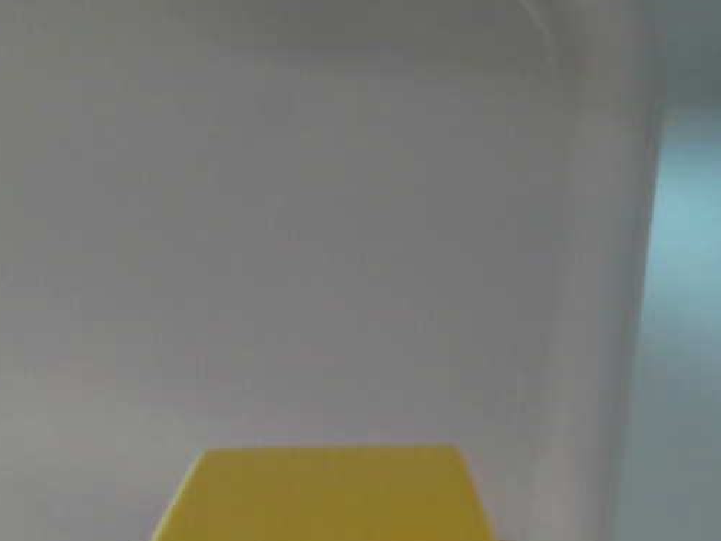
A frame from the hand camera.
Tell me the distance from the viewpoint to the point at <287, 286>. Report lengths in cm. ~36.8 cm
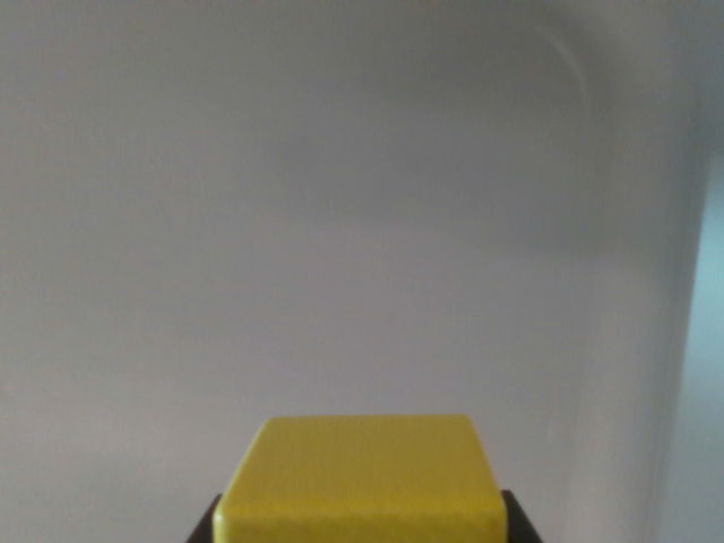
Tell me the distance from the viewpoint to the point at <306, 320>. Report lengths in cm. ~28.4 cm
